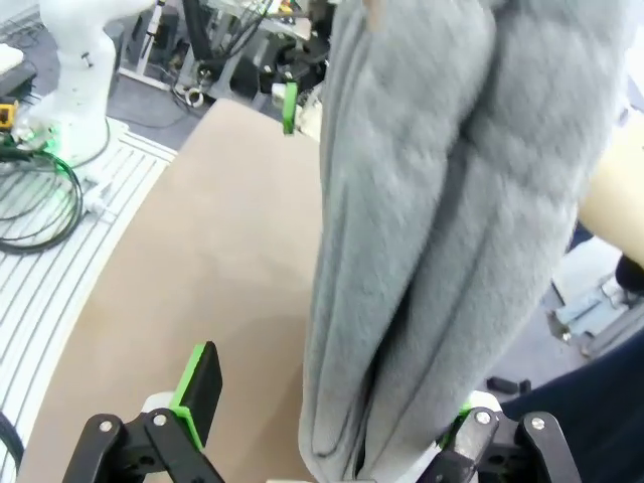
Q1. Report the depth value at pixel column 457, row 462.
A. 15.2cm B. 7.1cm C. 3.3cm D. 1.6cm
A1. B

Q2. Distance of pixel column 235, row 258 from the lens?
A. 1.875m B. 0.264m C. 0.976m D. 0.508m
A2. D

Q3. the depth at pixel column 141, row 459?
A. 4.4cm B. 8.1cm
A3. B

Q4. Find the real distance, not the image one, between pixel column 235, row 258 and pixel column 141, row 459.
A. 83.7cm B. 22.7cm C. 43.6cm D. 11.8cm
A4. C

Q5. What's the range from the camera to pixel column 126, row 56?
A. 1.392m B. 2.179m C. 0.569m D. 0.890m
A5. B

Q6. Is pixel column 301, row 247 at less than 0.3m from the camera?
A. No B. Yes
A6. A

